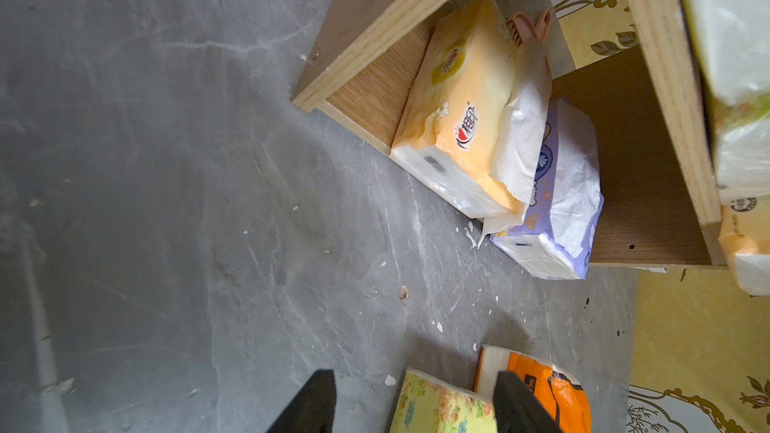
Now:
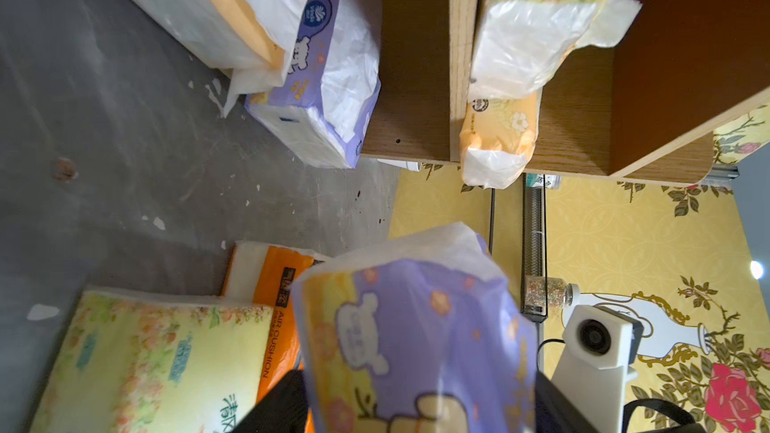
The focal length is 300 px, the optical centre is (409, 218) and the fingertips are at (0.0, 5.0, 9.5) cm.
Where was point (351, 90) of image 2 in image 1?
[576, 215]
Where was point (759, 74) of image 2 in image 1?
out of view
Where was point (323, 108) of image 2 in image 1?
[553, 234]
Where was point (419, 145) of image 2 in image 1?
[662, 249]
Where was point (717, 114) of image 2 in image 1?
out of view
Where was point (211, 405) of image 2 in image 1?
out of view
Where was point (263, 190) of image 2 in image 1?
[500, 300]
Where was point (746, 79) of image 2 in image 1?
out of view
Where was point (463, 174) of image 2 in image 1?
[739, 282]
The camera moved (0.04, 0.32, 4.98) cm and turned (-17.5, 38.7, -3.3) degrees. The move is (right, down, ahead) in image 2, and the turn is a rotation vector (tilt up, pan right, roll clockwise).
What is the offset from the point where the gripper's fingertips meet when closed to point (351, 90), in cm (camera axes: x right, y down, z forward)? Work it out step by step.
In image 1: (576, 215)
Lens distortion: small, but non-square pixels can throw off triangulation
Depth by eye ≈ 19.9 cm
Right of the camera ≈ -3.9 cm
Down from the camera ≈ -7.9 cm
Offset = (right, down, depth) - fingertips = (-3.9, -7.9, 19.9) - (0.0, 5.0, 9.5) = (-3.9, -12.9, 10.4) cm
Would closing now pinch that exact spot? no
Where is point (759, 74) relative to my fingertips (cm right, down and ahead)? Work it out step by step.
In image 1: out of view, so can't triangulate
Depth by eye ≈ 14.8 cm
Right of the camera ≈ 17.4 cm
Down from the camera ≈ -6.7 cm
Offset = (right, down, depth) - fingertips = (17.4, -6.7, 14.8) - (0.0, 5.0, 9.5) = (17.4, -11.7, 5.3) cm
Would closing now pinch that exact spot? no
